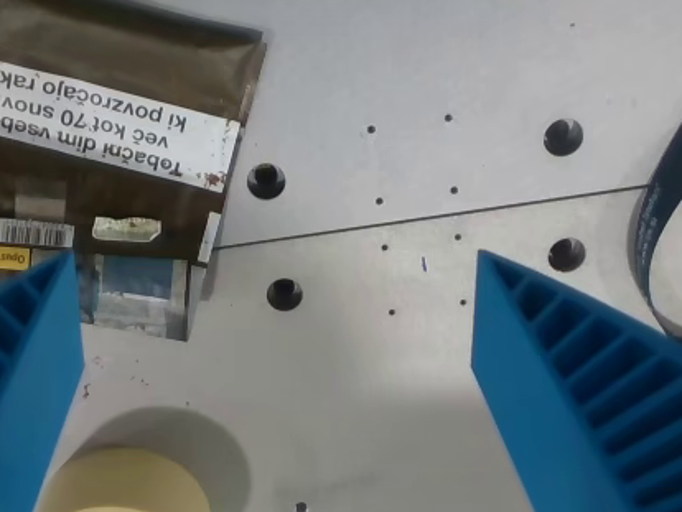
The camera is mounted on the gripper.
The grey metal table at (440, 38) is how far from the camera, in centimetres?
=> 45.1 cm
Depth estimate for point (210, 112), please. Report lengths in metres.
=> 0.453 m
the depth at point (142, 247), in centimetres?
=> 45.9 cm
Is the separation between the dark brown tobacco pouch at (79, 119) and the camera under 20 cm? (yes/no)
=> No
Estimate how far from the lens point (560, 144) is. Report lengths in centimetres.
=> 47.5 cm
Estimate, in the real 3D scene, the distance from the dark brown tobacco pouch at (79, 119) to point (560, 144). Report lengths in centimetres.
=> 22.3 cm
